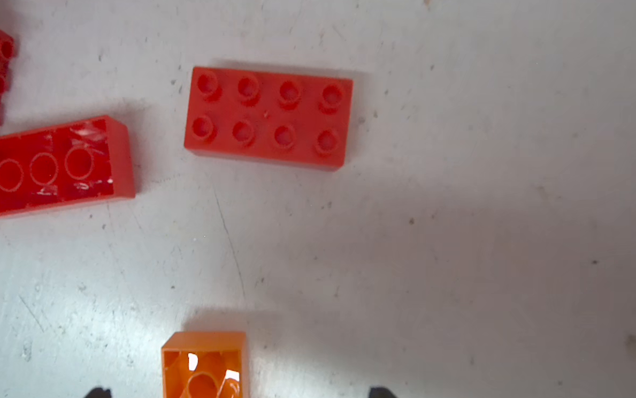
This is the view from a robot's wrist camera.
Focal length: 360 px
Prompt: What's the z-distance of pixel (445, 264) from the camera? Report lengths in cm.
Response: 16.5 cm

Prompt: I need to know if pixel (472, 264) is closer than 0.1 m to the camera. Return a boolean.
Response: False

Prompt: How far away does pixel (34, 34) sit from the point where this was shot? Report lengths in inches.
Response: 5.8 in

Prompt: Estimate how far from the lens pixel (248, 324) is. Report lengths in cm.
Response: 15.6 cm

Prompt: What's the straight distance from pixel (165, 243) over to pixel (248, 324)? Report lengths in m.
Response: 0.051 m

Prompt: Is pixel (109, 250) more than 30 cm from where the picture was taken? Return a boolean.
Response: False

